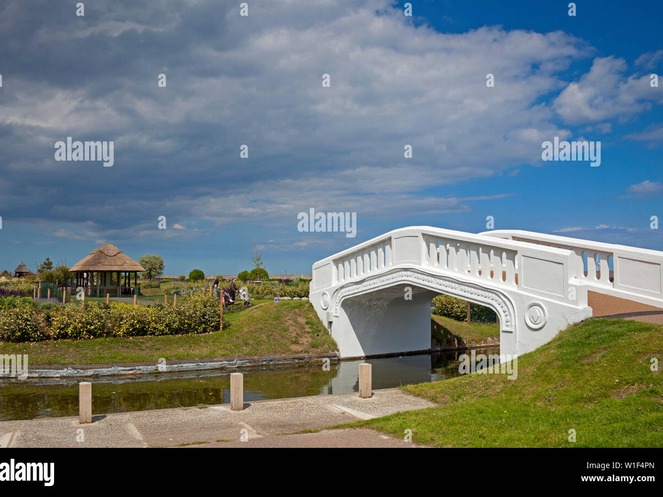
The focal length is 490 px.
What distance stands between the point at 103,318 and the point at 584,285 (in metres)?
17.3

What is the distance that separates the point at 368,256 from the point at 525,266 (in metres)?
7.77

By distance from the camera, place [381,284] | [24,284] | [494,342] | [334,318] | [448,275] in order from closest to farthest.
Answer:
[448,275]
[381,284]
[334,318]
[494,342]
[24,284]

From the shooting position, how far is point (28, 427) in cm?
932

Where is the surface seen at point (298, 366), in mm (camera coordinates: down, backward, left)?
(4838, -19987, 1370)

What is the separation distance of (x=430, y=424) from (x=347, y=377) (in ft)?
32.0

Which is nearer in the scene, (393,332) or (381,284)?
(381,284)

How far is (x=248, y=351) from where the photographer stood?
66.0ft

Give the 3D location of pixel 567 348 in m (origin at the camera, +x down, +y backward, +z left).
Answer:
(2.11, -10.33, -4.97)

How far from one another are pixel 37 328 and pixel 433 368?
15.6 meters

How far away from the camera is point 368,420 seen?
9.18 m

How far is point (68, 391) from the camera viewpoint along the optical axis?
1498 cm

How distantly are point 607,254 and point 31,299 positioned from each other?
91.2 ft

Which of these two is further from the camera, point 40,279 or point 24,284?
point 40,279

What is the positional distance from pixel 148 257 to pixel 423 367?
63530 mm

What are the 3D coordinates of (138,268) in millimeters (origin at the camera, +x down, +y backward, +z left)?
(1604, -37857, 15049)

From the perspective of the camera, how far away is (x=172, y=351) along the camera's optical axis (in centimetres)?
1910

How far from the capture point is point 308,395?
47.6ft

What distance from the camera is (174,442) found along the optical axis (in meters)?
8.08

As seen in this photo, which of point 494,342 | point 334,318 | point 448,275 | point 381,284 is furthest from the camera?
point 494,342

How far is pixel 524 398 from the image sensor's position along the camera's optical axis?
9.19 metres

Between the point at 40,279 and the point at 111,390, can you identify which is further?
the point at 40,279
